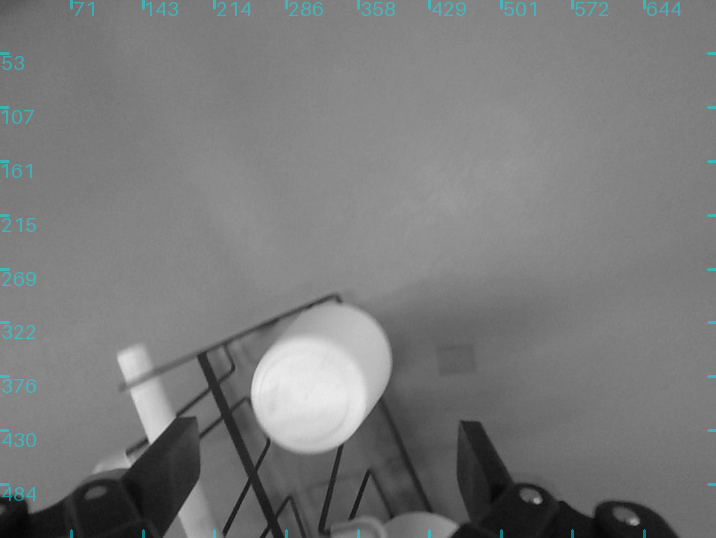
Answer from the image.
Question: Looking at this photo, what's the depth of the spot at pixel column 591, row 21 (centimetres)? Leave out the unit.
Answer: 32.5

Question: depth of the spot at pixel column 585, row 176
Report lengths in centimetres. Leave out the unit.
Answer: 32.9

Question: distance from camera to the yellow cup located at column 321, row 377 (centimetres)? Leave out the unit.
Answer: 20.3

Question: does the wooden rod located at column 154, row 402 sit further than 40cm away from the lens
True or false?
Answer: false

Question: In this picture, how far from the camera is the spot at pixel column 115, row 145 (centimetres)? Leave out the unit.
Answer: 38.4

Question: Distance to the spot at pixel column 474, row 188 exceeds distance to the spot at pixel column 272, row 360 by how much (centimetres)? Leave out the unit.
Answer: 13.3

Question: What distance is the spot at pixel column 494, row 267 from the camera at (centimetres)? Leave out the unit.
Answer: 34.1

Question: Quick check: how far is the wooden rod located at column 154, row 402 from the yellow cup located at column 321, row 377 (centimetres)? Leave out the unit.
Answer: 7.3

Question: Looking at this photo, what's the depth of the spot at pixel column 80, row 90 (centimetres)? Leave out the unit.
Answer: 38.8

